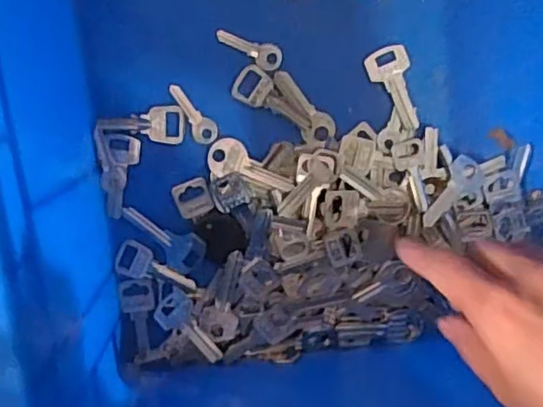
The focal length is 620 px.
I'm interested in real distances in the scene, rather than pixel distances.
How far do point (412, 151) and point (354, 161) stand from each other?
0.111ft

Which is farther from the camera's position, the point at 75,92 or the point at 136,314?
the point at 136,314

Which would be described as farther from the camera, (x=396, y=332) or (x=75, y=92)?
(x=396, y=332)

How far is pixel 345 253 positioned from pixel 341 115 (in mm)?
80

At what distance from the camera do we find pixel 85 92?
13.68 inches

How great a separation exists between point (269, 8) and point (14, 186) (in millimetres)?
183

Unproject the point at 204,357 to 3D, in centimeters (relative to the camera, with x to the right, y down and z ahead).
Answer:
(-4.0, 9.3, 37.5)

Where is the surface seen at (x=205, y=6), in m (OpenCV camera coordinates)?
(-0.037, -0.109, 0.346)

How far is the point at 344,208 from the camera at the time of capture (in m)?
0.362

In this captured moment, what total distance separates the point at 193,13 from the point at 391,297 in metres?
0.201

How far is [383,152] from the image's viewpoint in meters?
0.363

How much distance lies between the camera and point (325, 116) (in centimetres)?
36.0

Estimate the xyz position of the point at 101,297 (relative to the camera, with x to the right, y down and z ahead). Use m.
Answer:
(-0.092, 0.051, 0.335)

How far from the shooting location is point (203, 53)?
0.350 meters

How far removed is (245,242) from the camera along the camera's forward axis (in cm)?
36.3

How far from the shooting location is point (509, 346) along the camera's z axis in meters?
0.250

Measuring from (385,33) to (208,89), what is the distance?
4.12 inches

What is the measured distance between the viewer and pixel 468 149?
370 mm

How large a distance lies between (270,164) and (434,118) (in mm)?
99

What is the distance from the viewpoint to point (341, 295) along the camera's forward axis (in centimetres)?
37.4
